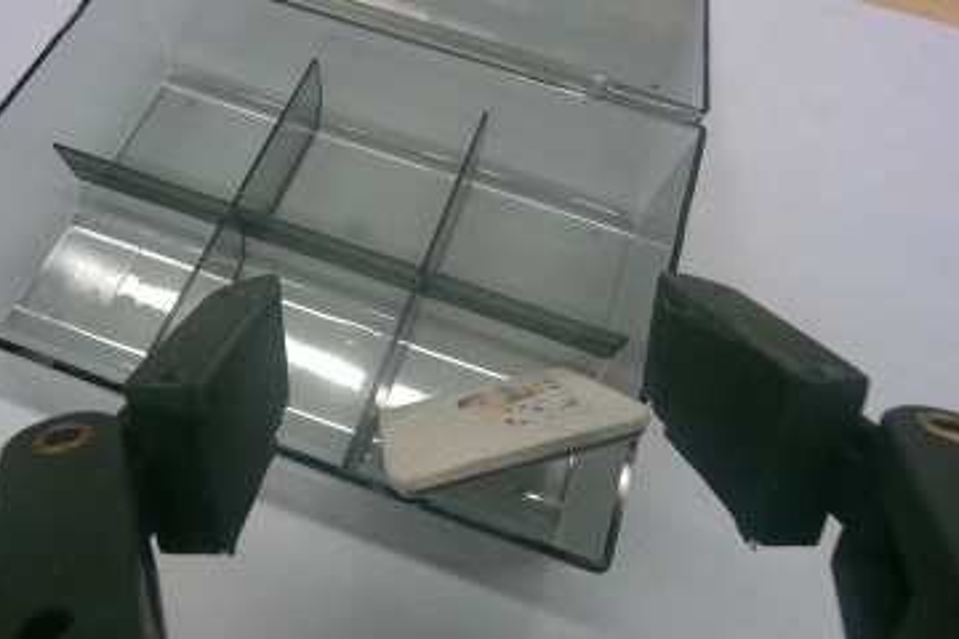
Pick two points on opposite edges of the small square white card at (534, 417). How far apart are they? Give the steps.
Physical size ≈ 5.7 cm
Edges: (384, 456), (624, 394)
Size in the image = √((624 - 384)² + (456 - 394)²) = 248 px
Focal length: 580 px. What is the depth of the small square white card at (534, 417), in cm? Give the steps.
Distance = focal length × physical size / size in the image = 580 × 5.7 / 248 = 13.3 cm
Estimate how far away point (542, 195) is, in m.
0.199
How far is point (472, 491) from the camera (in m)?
0.164
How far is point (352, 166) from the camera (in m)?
0.201
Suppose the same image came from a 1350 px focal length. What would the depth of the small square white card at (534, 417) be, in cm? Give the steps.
Distance = focal length × physical size / size in the image = 1350 × 5.7 / 248 = 31.0 cm
